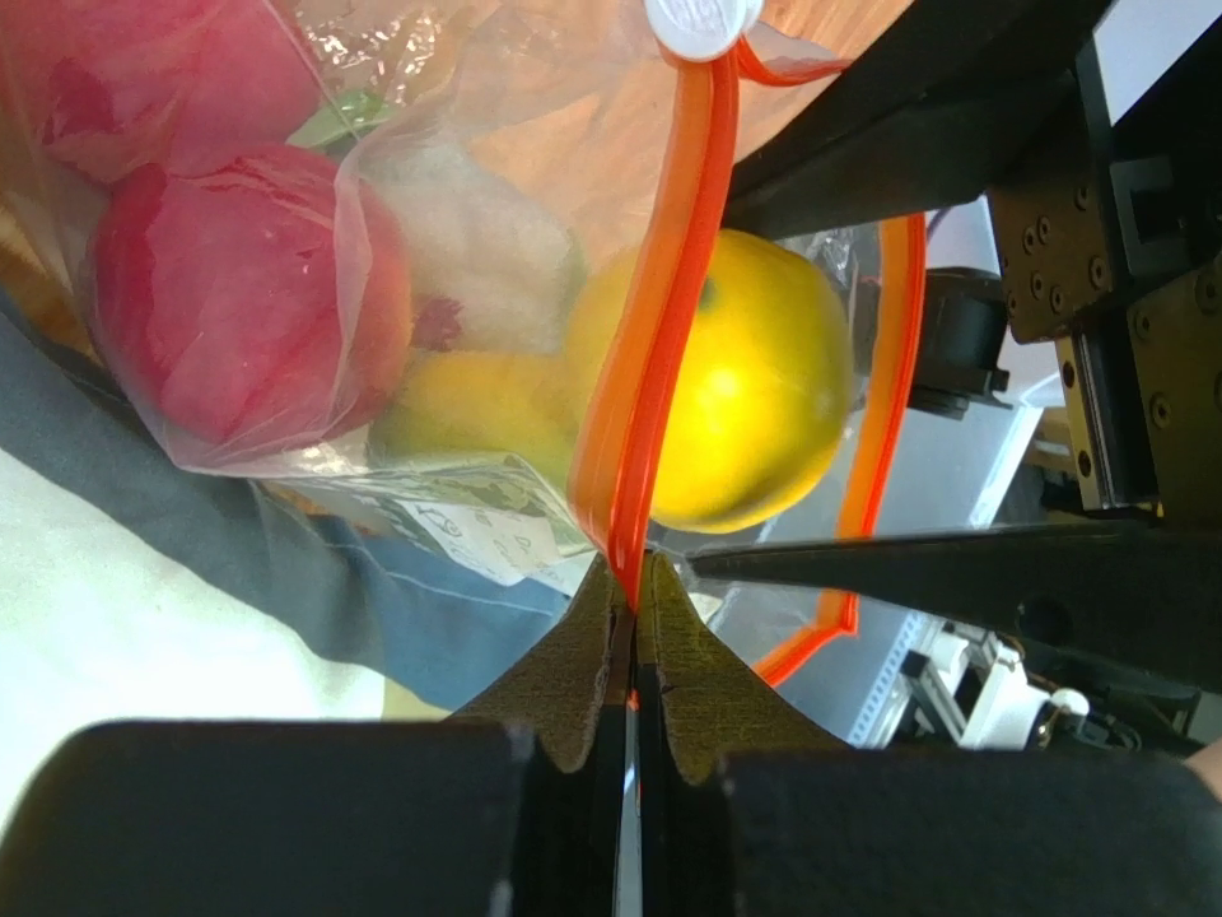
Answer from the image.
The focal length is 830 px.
Input: What does the red apple at (251, 326) measure across? Report lengths in cm.
Output: about 6.7 centimeters
Input: Estimate the true distance between the yellow fruit at (765, 373) and the red apple at (251, 326). Report lengths in cm.
Output: about 10.6 centimeters
